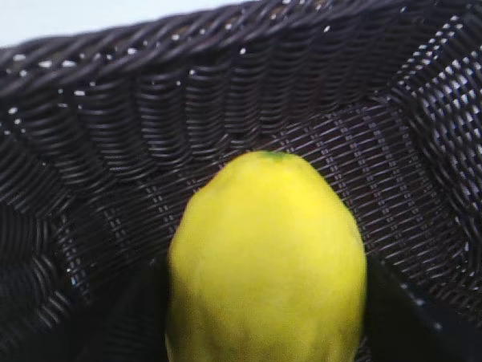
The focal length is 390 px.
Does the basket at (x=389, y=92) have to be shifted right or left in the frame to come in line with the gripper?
Left.

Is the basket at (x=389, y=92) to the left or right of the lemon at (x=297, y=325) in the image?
Right.

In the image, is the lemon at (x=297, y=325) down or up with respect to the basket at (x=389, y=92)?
Down.

